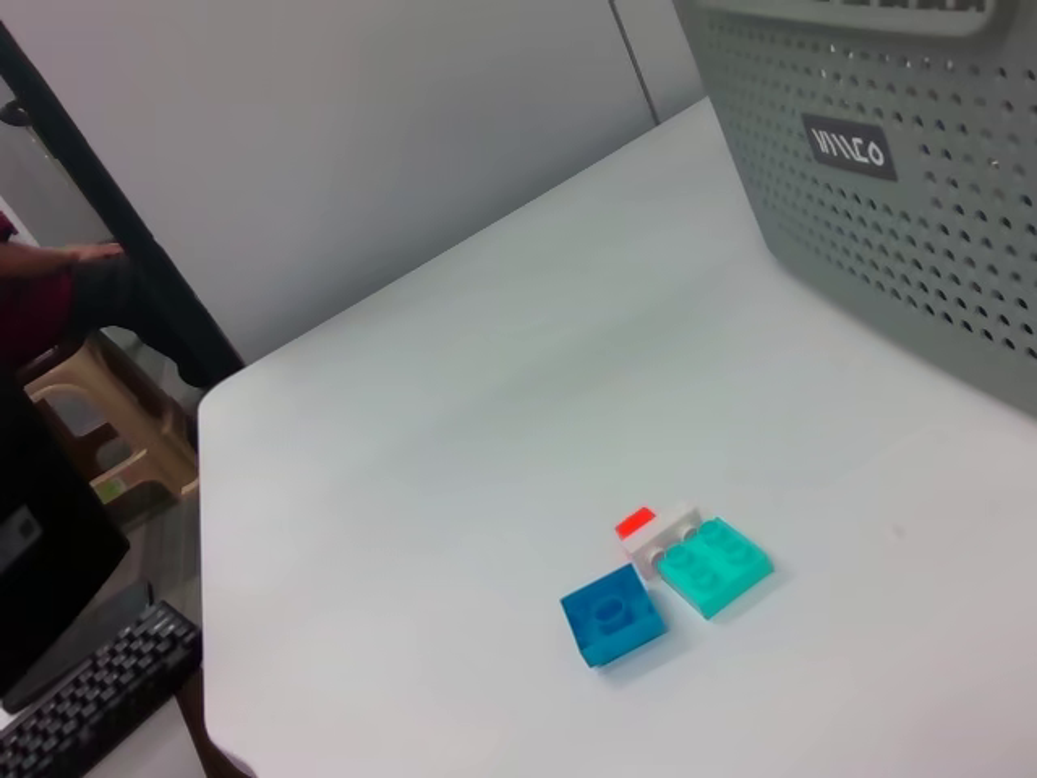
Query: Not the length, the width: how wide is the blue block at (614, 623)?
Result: Looks like 3.2cm.
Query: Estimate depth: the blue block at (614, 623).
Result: It's about 35.7cm away.
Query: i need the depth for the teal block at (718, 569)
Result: Estimated at 35.9cm.
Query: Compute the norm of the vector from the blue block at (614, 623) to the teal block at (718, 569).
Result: Best guess: 4.3cm.
